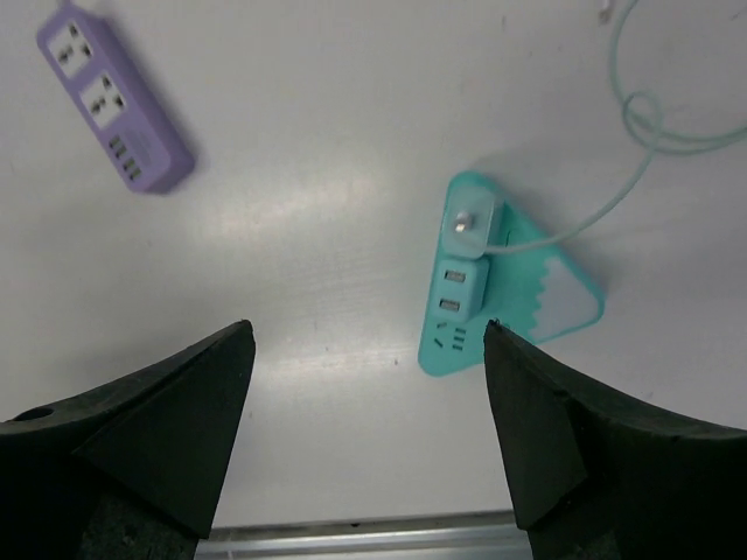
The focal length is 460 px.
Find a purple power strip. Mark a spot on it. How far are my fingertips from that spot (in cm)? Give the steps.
Where the fingertips would meet: pixel (366, 334), depth ≈ 14.9 cm
Purple power strip: pixel (152, 158), depth ≈ 36.7 cm
Forward = object depth - fingertip depth = 36.7 - 14.9 = 21.8 cm
Right of the fingertips ≈ -18.0 cm
Down from the fingertips ≈ -11.5 cm
Straight-line distance = √(forward² + right² + down²) = √(21.8² + (-18.0)² + (-11.5)²) = 30.5 cm
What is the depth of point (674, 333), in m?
0.330
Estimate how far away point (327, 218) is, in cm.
37.3
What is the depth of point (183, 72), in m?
0.383
